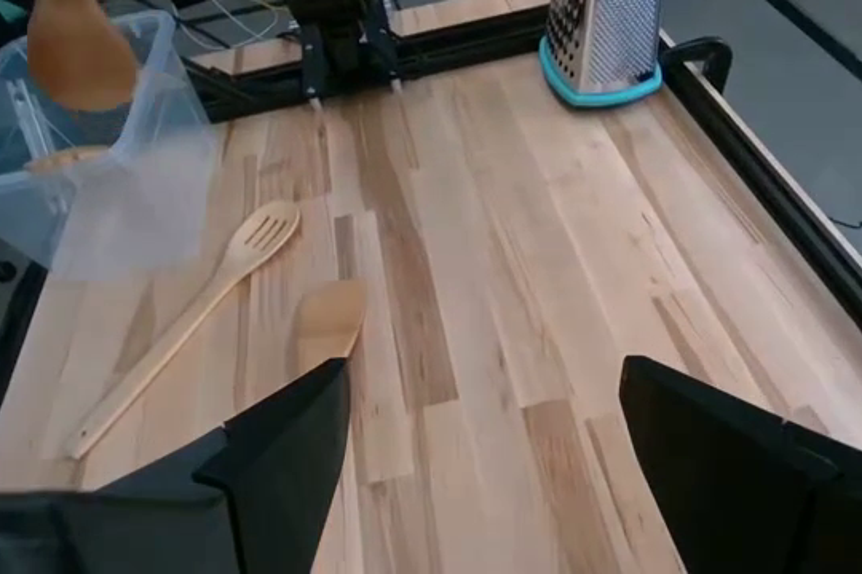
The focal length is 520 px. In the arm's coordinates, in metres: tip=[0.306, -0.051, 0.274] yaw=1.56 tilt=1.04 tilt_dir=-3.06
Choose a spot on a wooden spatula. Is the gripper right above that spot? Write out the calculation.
Wooden spatula: at (331, 308)
Going straight down, the gripper lands: below the picture
Error right in the picture ≈ -0.160 m
Error up in the picture ≈ 0.228 m
Picture right, in the arm's axes = (cos(yaw), sin(yaw)) = (cos(1.56), sin(1.56)) = (0.011, 1.000)
Picture up, in the arm's axes = (-sin(yaw), cos(yaw)) = (-1.000, 0.011)
Move = error right · picture right + error up · picture up = -0.160 · (0.011, 1.000) + 0.228 · (-1.000, 0.011) = (-0.230, -0.157) m
Goal = tip + move = (0.306, -0.051) + (-0.230, -0.157) = (0.076, -0.208) m
Length of the move = √((-0.230)² + (-0.157)²) = 0.278 m
Lined up (within 0.02 m)? 0.278 ≥ 0.02, so no
